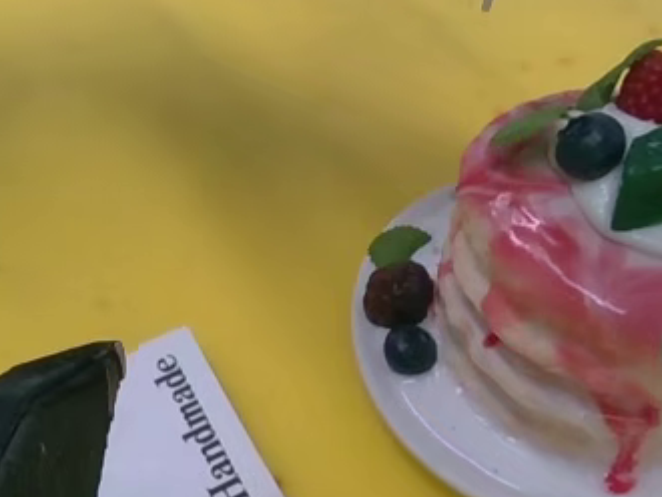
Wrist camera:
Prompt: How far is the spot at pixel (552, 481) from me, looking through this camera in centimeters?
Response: About 18.4 cm

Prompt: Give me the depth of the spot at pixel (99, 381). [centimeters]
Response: About 9.4 cm

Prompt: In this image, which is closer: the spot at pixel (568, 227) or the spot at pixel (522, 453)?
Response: The spot at pixel (568, 227)

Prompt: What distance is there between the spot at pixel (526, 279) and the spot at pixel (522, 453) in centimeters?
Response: About 4.9 cm

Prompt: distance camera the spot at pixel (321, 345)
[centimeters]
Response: About 23.6 cm

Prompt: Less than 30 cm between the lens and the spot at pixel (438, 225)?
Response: Yes

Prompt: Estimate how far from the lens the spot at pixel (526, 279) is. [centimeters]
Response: About 16.3 cm

